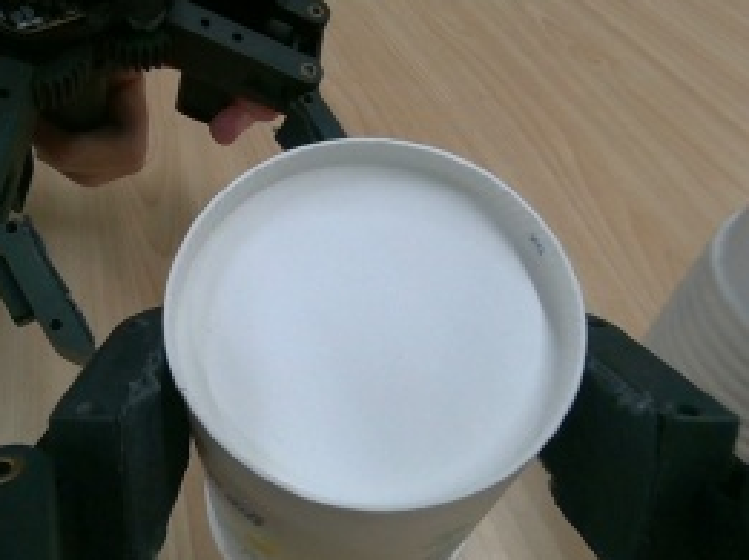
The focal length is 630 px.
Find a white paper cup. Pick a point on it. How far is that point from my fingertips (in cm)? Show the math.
Where the fingertips would meet: at (352, 348), depth ≈ 11.2 cm
White paper cup: at (377, 320), depth ≈ 7.8 cm
Ahead = object depth − fingertip depth = 7.8 − 11.2 = -3.4 cm
Right of the fingertips ≈ 0.0 cm
Down from the fingertips ≈ -0.6 cm
Distance = √(ahead² + right² + down²) = √((-3.4)² + 0.0² + (-0.6)²) = 3.5 cm
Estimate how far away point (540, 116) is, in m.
0.373
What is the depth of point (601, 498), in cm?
8.0
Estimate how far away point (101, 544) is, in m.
0.071
